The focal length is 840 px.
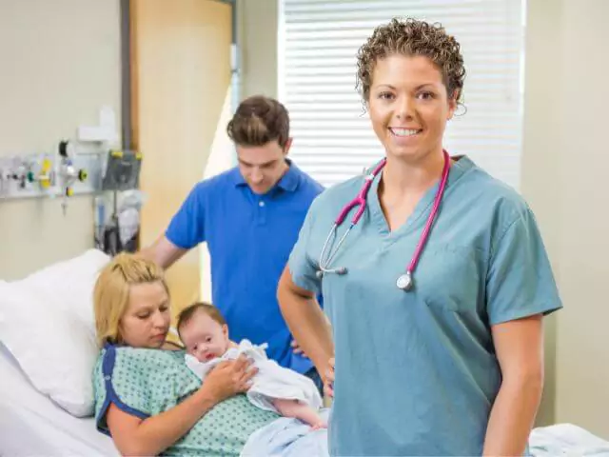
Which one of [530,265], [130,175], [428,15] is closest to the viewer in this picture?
[530,265]

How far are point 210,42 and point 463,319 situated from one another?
264 centimetres

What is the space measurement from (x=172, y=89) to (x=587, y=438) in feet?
6.62

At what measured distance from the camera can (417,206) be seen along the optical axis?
129 centimetres

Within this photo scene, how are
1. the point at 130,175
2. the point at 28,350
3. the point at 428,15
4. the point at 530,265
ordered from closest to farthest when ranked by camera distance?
the point at 530,265
the point at 28,350
the point at 130,175
the point at 428,15

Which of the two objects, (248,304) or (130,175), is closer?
(248,304)

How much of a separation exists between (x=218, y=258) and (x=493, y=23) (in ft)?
5.83

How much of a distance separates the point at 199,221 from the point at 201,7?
1.34m

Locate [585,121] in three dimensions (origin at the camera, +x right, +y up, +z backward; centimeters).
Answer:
(108, 41, -322)

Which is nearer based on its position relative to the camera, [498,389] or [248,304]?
[498,389]

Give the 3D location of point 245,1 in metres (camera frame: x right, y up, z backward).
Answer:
(-0.27, 1.04, -3.83)

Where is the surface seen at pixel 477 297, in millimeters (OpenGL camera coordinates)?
(247, -98, -1193)

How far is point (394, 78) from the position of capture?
1.24m

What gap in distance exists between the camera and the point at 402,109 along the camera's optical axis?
122 centimetres

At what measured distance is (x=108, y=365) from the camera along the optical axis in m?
1.98

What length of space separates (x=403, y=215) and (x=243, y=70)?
2.67m

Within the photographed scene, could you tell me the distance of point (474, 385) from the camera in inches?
47.9

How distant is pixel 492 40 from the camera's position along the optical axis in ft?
11.6

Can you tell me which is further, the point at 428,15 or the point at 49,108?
the point at 428,15

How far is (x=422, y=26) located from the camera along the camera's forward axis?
49.8 inches

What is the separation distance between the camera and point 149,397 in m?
1.95

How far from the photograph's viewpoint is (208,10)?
356 cm

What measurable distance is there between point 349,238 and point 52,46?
1.66 meters
